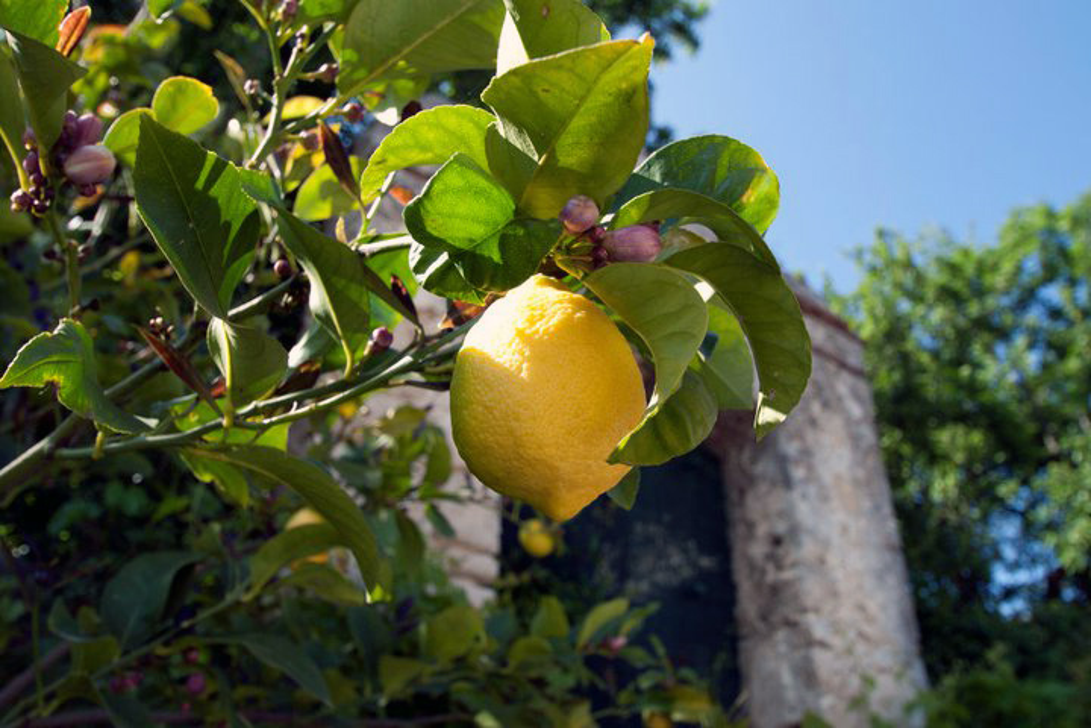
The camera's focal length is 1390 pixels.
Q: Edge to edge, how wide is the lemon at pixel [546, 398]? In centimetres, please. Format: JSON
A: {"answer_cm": 6.2}
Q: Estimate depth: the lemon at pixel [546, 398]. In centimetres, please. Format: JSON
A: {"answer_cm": 44.4}
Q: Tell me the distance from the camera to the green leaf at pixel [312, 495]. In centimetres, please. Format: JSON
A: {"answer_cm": 51.1}
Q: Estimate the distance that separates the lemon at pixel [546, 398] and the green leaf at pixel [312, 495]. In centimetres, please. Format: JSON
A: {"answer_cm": 11.5}
